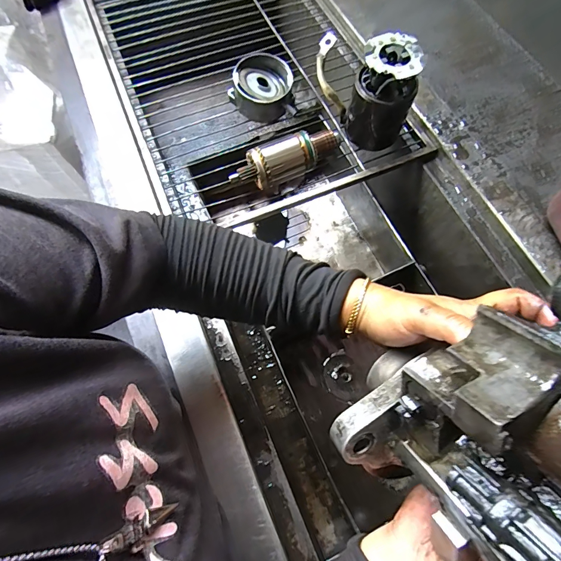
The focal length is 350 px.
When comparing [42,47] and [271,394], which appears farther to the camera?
[42,47]

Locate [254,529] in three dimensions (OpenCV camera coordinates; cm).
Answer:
(-2.7, 25.4, 35.9)

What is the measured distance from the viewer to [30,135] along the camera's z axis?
80.7 centimetres

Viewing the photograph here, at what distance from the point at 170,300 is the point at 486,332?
22.6cm

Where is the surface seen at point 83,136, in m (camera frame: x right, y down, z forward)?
(-0.314, -0.229, 0.561)

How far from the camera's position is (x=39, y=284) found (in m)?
0.192

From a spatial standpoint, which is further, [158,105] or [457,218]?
[158,105]

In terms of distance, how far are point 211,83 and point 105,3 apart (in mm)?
302

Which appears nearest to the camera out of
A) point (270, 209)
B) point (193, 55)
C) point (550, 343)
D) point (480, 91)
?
point (550, 343)

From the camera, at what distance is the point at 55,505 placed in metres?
0.153

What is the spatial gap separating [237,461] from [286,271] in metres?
0.228

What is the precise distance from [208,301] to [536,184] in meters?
0.509

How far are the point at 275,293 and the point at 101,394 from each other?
146 mm

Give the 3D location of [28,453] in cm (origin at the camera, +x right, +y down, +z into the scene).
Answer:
(-10.7, 7.3, 14.9)

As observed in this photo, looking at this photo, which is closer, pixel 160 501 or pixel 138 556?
pixel 138 556

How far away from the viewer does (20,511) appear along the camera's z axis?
141 mm

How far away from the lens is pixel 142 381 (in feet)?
0.770

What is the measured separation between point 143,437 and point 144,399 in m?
0.023

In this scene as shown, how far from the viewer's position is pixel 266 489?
396 mm

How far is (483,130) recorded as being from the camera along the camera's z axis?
1.803 ft

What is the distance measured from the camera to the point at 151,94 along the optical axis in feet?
1.978

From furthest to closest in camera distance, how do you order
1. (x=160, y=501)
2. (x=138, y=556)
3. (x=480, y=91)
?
1. (x=480, y=91)
2. (x=160, y=501)
3. (x=138, y=556)

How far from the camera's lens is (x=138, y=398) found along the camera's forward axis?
221mm
